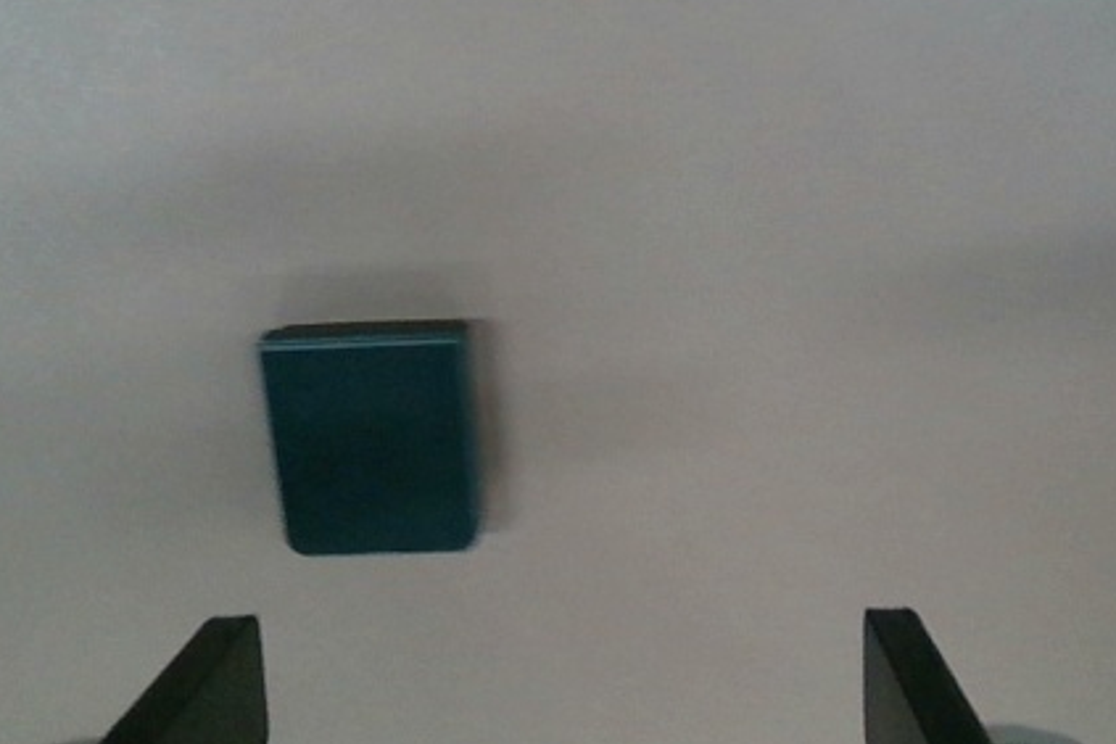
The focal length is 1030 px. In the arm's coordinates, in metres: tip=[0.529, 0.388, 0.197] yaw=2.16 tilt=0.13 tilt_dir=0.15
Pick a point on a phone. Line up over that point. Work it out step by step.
Phone: at (370, 436)
Where the gripper would land: (626, 300)
Offset right in the picture ~ -0.088 m
Offset up in the picture ~ -0.043 m
Picture right, in the arm's axes = (cos(yaw), sin(yaw)) = (cos(2.16), sin(2.16)) = (-0.556, 0.831)
Picture up, in the arm's axes = (-sin(yaw), cos(yaw)) = (-0.831, -0.556)
Move = offset right * picture right + offset up * picture up = -0.088 * (-0.556, 0.831) + (-0.043) * (-0.831, -0.556) = (0.085, -0.049) m
Target = tip + move = (0.529, 0.388) + (0.085, -0.049) = (0.614, 0.339) m
Length of the move = sqrt(0.085**2 + (-0.049)**2) = 0.098 m
Already lined up (within 0.02 m)? 0.098 >= 0.02, so no
